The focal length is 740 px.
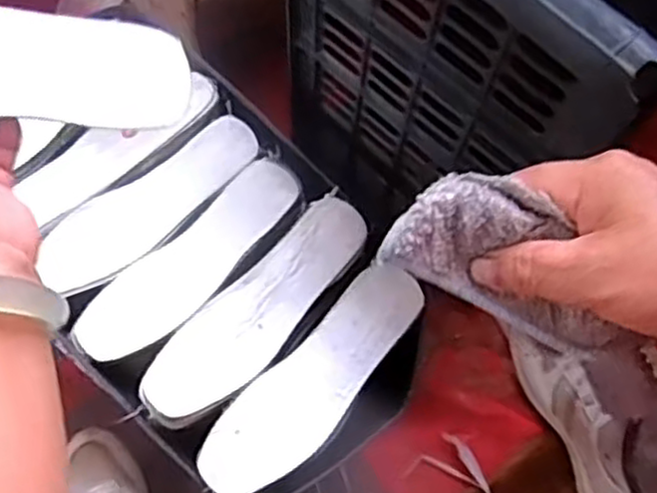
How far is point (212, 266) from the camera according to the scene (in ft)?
2.146

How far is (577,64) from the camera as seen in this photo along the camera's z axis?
41.4cm

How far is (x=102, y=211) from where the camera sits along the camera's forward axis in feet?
2.178

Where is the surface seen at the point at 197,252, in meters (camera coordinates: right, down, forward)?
(-0.117, 0.006, 0.656)

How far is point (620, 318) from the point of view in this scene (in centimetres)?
28.7

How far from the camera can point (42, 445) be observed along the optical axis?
286 millimetres

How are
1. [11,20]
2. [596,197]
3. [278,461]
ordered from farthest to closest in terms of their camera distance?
[278,461], [11,20], [596,197]

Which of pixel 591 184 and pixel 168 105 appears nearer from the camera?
pixel 591 184

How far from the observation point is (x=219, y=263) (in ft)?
2.151

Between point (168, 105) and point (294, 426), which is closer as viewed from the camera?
point (168, 105)

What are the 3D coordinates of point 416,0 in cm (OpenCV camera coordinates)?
(5.9, -16.6, 50.2)

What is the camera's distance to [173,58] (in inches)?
15.14

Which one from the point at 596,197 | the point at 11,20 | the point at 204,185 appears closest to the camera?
the point at 596,197

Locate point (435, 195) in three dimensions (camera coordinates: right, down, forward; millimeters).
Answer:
(44, -21, 306)

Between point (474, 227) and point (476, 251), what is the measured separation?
0.014m

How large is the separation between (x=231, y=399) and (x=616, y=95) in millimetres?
365

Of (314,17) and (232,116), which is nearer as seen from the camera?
(314,17)

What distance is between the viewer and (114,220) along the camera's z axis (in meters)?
0.668

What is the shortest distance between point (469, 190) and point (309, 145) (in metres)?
0.509

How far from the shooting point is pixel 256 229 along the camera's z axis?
665 mm

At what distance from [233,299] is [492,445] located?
0.328 meters

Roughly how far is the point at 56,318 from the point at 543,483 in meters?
0.601

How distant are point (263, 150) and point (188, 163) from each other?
0.072 metres
